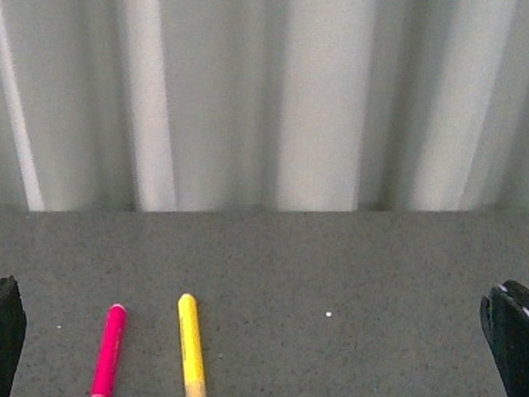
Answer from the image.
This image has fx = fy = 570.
Sideways, where's the yellow marker compared to the fingertips? I need it in m. Format: JSON Positive means right.
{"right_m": -0.013}
Would the jaws have to travel up or down in the wrist-cam image to be aimed directly at the pink pen? Format: JSON
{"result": "down"}
In the direction the fingers point, how far is the yellow marker ahead of the jaws? I need it in m. Format: JSON
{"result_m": 0.223}
Lateral shift needed to align the end effector with the pink pen? I need it in m. Format: JSON Count right as positive.
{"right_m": -0.081}
How far does the arm still need to advance before the fingertips are even with the pink pen? I need it in m. Format: JSON
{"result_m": 0.208}
